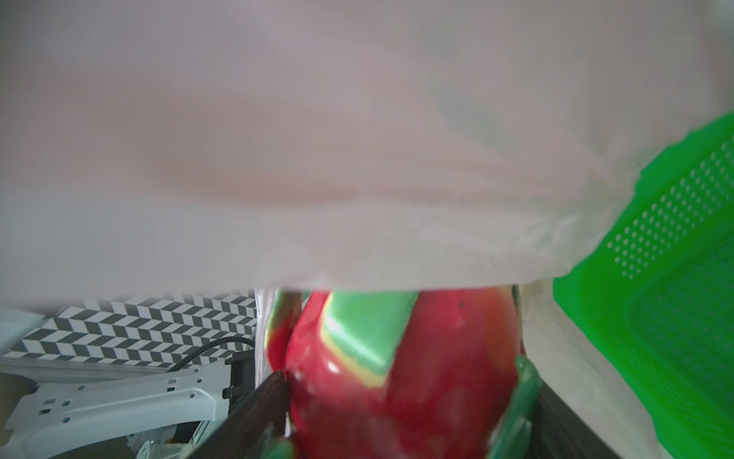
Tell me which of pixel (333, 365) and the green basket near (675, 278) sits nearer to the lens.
pixel (333, 365)
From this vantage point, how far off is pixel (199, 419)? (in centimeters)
about 33.7 cm
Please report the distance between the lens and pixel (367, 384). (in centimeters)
about 6.8 cm
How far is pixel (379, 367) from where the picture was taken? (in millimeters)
about 67 mm
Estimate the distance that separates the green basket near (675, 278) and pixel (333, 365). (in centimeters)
about 31.3 cm
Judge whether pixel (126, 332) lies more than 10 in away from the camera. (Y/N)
Y
